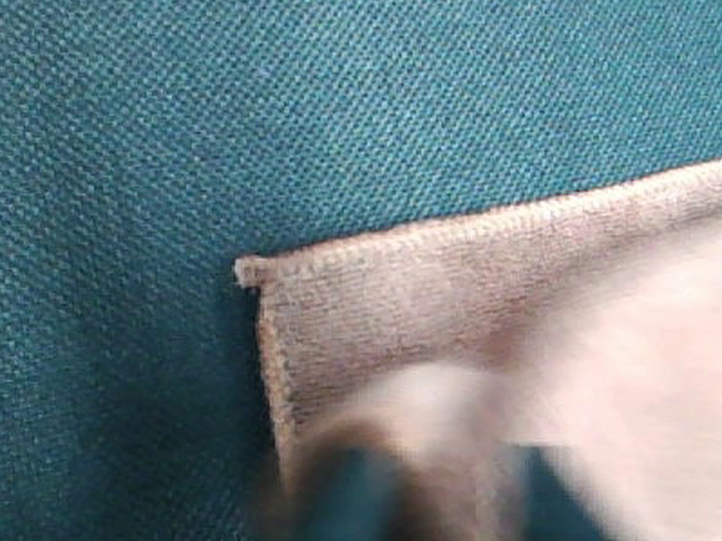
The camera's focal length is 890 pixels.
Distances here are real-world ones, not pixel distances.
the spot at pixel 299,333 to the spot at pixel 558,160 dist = 7.0 cm
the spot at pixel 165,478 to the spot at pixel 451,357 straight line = 6.0 cm
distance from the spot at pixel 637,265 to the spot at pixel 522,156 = 3.6 cm
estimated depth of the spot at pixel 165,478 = 16.4 cm
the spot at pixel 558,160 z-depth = 19.6 cm
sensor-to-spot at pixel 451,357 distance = 18.3 cm
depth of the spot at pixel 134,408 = 16.5 cm
